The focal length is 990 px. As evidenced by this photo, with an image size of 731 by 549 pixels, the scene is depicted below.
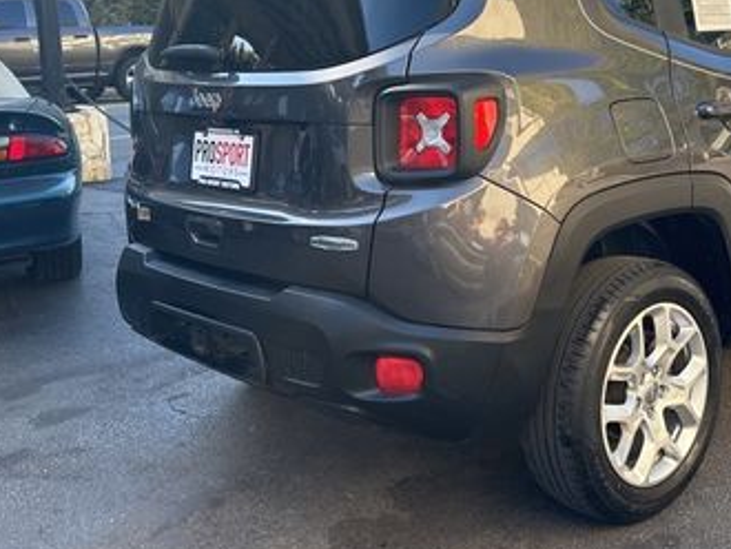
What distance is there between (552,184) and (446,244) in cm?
35

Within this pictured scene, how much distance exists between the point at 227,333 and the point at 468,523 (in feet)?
3.15

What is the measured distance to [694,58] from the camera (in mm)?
3056

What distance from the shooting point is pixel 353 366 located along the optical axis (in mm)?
2747

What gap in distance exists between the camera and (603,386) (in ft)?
9.44

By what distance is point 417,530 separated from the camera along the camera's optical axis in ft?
10.3

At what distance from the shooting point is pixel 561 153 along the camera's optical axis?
2.68m

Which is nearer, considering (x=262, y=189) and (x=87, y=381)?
(x=262, y=189)

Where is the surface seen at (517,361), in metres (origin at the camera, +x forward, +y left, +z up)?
(2.70, -0.41, -0.24)

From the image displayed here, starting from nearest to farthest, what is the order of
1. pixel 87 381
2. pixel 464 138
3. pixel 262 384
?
pixel 464 138 < pixel 262 384 < pixel 87 381

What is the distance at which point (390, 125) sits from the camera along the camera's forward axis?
104 inches

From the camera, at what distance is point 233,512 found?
333 centimetres

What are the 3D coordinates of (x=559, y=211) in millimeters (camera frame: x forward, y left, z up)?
(2678, -532, 172)

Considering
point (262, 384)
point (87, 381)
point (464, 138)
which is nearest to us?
point (464, 138)

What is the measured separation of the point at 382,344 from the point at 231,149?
83cm

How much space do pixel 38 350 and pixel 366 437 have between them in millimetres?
1922

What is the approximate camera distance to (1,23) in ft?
50.6

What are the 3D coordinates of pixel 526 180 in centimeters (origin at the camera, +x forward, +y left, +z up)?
(262, -43, 25)

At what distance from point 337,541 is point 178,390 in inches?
56.4

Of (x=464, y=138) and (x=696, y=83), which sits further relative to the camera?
(x=696, y=83)

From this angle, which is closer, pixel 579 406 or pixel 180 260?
pixel 579 406

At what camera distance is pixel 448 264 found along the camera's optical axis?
2.60 meters

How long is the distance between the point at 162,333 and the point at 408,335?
1068mm
